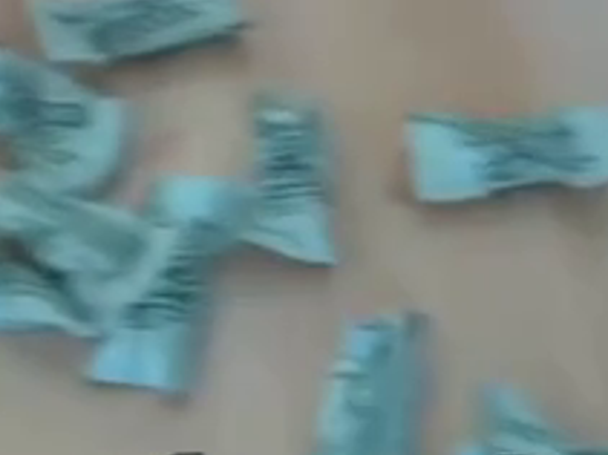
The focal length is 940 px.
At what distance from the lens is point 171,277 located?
223 millimetres

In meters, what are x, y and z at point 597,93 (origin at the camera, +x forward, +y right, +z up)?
(0.273, 0.083, 0.037)

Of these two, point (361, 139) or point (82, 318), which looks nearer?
point (82, 318)

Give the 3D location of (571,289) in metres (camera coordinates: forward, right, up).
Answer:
(0.238, 0.067, -0.016)

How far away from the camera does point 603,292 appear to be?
0.782ft

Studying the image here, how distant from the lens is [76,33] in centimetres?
26.6

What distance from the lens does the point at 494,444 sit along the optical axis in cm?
20.8

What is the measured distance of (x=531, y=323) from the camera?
23.3cm

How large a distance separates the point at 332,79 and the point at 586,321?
97mm

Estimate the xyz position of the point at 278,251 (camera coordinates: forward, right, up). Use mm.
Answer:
(237, -7, -7)

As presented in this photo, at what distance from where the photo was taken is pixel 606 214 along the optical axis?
251mm

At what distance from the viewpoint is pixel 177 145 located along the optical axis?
0.841 feet

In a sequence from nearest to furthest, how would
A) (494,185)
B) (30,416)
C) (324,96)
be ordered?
1. (30,416)
2. (494,185)
3. (324,96)

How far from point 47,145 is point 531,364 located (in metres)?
0.136

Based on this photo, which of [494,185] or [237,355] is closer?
[237,355]

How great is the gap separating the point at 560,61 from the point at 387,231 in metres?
0.079

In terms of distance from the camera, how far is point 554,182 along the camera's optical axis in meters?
0.254

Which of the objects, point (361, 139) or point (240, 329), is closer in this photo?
point (240, 329)

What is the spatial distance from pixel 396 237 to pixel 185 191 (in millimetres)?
55

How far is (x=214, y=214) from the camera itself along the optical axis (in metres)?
0.233

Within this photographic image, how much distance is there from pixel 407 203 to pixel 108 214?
0.078 meters

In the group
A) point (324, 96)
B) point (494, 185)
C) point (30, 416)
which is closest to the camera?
point (30, 416)

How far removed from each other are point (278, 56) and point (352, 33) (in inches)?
0.93
